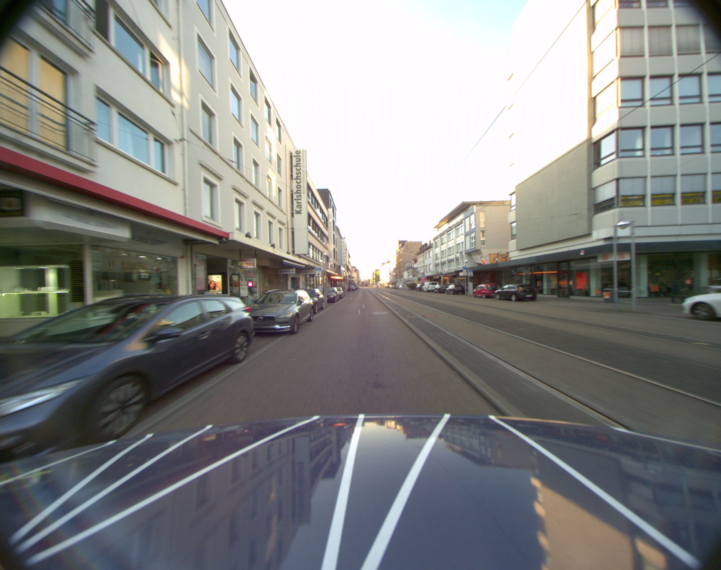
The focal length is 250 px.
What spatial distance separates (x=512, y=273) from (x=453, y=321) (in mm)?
22587

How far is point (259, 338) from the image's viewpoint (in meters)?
8.40

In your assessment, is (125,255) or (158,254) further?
(158,254)

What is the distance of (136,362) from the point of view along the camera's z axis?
2931 millimetres

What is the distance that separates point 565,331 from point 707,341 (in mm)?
3181

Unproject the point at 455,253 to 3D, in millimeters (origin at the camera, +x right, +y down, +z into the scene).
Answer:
(16843, -6091, 45554)

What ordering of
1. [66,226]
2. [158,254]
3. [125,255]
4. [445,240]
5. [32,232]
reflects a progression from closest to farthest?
1. [32,232]
2. [66,226]
3. [125,255]
4. [158,254]
5. [445,240]

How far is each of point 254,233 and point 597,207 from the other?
77.6ft

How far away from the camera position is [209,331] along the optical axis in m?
4.30

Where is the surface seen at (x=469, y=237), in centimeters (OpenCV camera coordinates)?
(1664, -767, 3900)

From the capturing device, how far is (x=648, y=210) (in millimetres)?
16285

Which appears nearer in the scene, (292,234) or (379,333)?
(379,333)

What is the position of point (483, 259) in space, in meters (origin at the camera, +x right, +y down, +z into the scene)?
(18.11, -4.18, 37.78)

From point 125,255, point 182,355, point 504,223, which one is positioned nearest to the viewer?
point 182,355

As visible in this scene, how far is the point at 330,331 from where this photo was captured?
944 cm

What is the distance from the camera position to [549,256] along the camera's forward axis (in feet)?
65.3

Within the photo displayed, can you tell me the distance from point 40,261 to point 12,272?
13.5ft

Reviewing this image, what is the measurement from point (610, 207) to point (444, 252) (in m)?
33.9

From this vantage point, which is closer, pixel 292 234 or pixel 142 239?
pixel 142 239

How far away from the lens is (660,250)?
49.1ft

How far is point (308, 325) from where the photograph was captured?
37.0 feet

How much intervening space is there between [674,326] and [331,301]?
65.8 feet

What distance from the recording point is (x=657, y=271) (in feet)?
73.4
